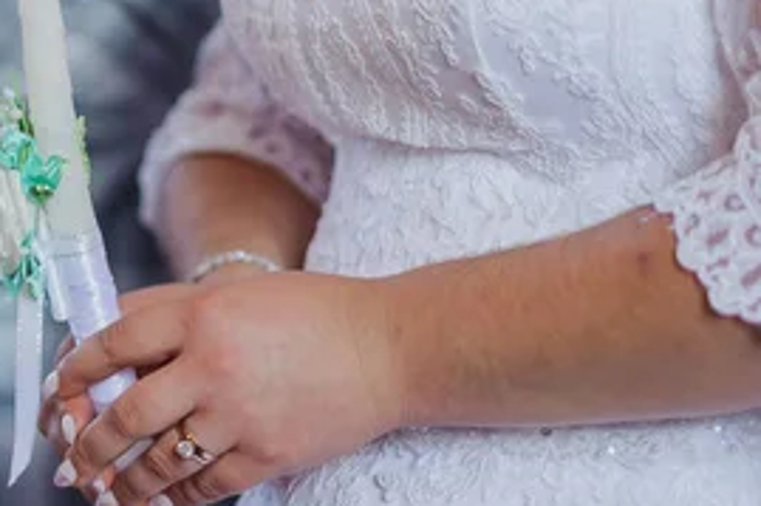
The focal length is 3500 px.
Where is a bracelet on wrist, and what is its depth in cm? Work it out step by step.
Position in the image: (230, 261)
Edges: (185, 278), (281, 264)
Size in the image = √((281 - 185)² + (278 - 264)²) = 97 px
Real size ≈ 4.9 cm
Distance from the camera = focal length × real size / size in the image = 3500 × 4.9 / 97 = 176.8 cm
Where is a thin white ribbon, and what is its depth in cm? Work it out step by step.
Position in the image: (80, 318)
Edges: (15, 481), (83, 236)
Size in the image = √((83 - 15)² + (481 - 236)²) = 254 px
Real size ≈ 11.1 cm
Distance from the camera = focal length × real size / size in the image = 3500 × 11.1 / 254 = 153.0 cm
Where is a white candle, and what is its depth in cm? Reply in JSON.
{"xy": [46, 18], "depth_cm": 147.0}
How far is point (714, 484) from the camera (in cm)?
152.5
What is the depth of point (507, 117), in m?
1.579
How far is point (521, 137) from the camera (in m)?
1.586
